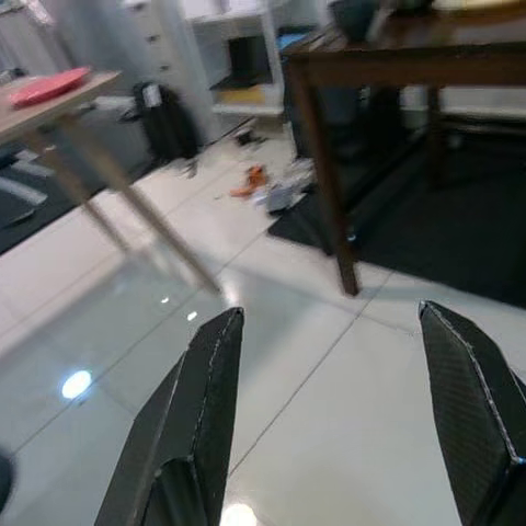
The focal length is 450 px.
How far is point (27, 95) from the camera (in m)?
0.95
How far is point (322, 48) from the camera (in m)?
0.83
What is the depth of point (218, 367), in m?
0.09
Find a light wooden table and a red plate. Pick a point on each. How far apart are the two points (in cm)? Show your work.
Light wooden table: pixel (23, 111), depth ≈ 92.9 cm
Red plate: pixel (47, 87), depth ≈ 98.2 cm
Difference in the image plane ≈ 7.4 cm
Depth difference = 98.2 − 92.9 = 5.3 cm
Total distance = √(difference in the image plane² + depth difference²) = √(7.4² + 5.3²) = 9.1 cm
